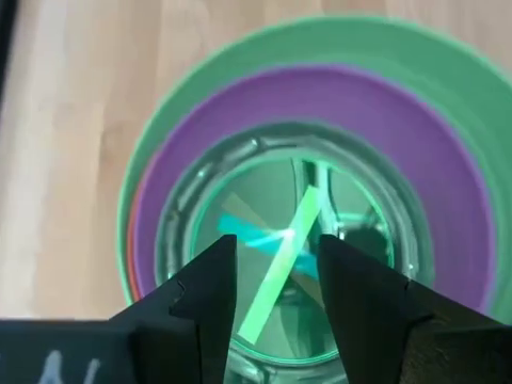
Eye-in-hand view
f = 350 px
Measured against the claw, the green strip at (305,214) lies right.
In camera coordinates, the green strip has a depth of 21.5 centimetres.
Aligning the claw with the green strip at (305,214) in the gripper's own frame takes 2.5 centimetres to the right and 2.9 centimetres down.
